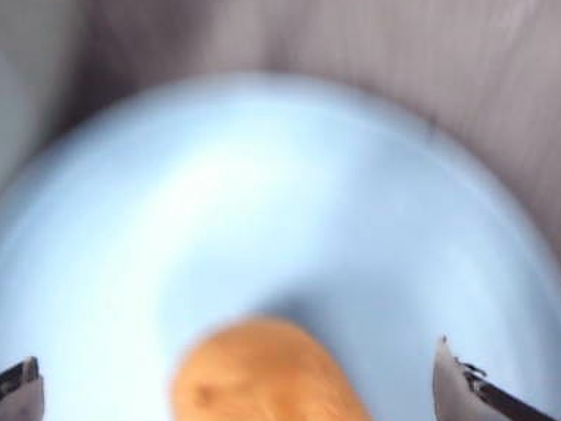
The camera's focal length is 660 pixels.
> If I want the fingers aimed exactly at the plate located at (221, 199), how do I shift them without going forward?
7 millimetres left and 6 millimetres up.
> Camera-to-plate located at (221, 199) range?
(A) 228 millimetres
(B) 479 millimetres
(A) 228 millimetres
